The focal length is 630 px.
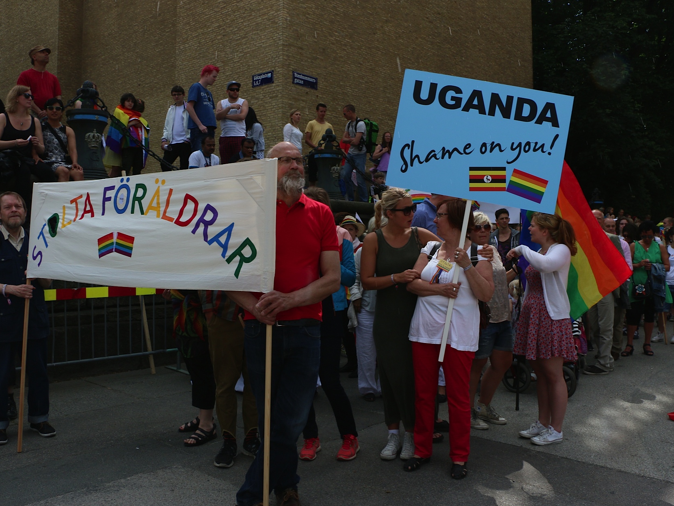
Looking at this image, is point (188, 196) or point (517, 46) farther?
point (517, 46)

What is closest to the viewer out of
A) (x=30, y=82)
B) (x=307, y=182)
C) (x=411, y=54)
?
(x=30, y=82)

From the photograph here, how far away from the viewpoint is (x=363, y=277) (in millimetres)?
4670

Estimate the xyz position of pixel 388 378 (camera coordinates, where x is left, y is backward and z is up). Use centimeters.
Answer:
(-38, -464, -93)

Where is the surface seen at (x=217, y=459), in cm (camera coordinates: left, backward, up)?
(84, -443, -146)

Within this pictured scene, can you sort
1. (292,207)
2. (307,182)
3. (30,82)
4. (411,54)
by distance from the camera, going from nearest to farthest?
(292,207), (30,82), (307,182), (411,54)

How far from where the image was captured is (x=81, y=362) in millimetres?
7086

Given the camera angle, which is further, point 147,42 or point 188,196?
point 147,42

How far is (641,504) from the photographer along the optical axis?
3.90 meters

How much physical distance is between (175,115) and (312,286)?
28.4 ft

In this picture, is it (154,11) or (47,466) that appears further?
(154,11)

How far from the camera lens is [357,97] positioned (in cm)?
1965

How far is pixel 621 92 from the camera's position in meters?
24.8

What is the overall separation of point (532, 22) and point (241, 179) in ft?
98.7

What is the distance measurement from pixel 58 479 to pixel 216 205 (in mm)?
2160

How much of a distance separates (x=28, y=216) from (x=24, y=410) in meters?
2.70

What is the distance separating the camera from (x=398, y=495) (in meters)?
3.97

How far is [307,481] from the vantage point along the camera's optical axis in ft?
13.8

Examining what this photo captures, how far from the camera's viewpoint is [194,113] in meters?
11.0

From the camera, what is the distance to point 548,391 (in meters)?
5.07

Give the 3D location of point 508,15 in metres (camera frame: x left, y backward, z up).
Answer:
(-7.12, -25.80, 9.84)

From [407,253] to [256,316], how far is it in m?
1.53

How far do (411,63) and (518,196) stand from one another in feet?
58.9
